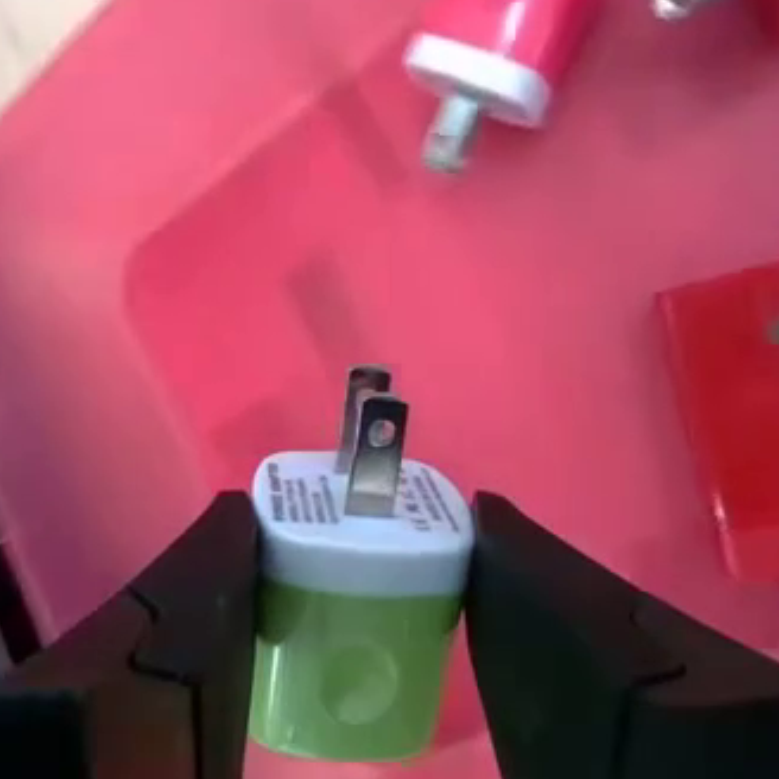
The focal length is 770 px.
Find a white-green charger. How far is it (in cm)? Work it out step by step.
Location: (364, 514)
Edges: (359, 759), (363, 369)
Span in pixels = √((363 − 359)² + (759 − 369)²) = 390 px
Real span ≈ 5.1 cm
Depth = focal length × real span ÷ span in pixels = 770 × 5.1 ÷ 390 = 10.1 cm
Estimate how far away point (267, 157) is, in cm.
21.7
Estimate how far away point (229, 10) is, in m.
0.17
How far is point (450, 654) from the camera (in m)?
0.10
